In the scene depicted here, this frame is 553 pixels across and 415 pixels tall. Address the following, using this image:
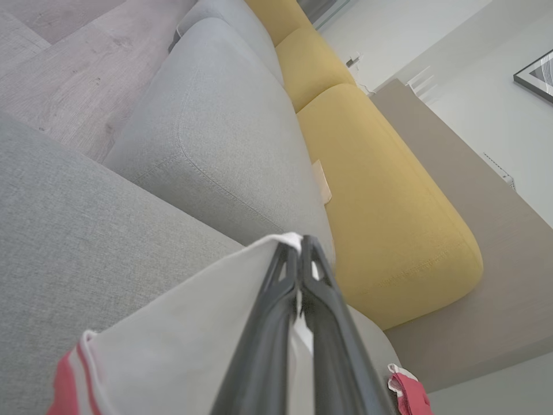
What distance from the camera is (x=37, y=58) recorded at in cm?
79.7

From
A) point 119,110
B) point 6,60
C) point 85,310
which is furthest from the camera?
point 119,110

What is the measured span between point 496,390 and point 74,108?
1.575 m

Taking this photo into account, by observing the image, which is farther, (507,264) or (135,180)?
(507,264)

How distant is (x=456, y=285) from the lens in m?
0.736

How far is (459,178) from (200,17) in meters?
1.378

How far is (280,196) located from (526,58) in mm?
1743

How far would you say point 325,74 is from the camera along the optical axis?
1.547 meters

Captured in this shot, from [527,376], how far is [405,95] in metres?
1.384

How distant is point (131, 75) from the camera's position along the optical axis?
112.0 cm

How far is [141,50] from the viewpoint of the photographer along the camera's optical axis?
50.58 inches

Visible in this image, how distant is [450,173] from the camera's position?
1.095 metres

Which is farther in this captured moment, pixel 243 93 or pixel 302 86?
pixel 302 86

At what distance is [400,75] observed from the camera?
5.550 ft

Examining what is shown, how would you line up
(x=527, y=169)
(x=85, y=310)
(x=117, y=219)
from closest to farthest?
(x=85, y=310), (x=117, y=219), (x=527, y=169)

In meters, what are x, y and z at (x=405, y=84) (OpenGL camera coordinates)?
(0.800, 0.768, -1.715)

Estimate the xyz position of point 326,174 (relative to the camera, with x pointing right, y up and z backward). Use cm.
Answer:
(19.6, 12.9, -108.9)

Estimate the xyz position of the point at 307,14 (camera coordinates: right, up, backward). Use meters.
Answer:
(0.349, 2.153, -3.156)

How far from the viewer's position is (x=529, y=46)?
1438mm

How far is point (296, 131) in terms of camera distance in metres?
1.152

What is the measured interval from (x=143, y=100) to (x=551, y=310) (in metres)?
1.211

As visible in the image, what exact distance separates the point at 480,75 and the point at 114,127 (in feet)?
6.227

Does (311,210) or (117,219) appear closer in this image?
(117,219)
